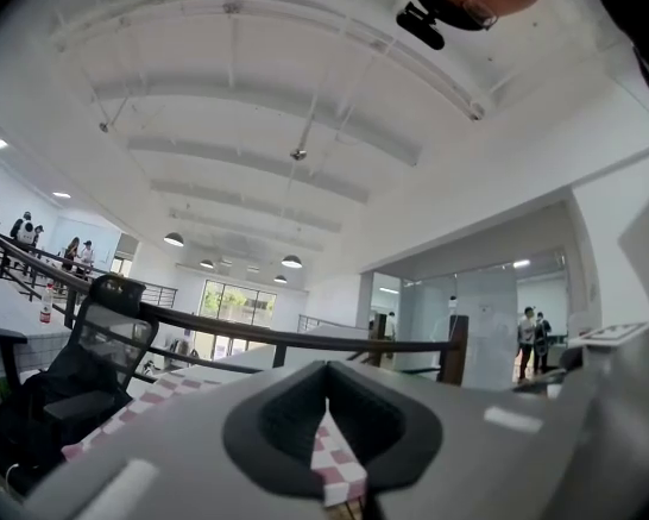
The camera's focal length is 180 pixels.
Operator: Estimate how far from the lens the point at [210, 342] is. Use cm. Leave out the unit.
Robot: 486.5
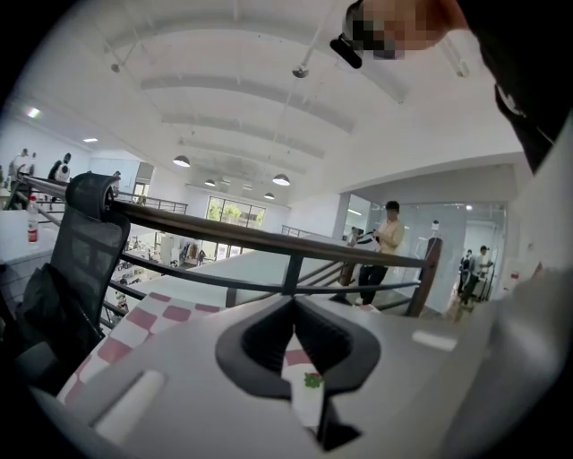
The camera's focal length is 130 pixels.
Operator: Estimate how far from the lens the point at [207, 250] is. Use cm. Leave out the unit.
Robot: 515.1
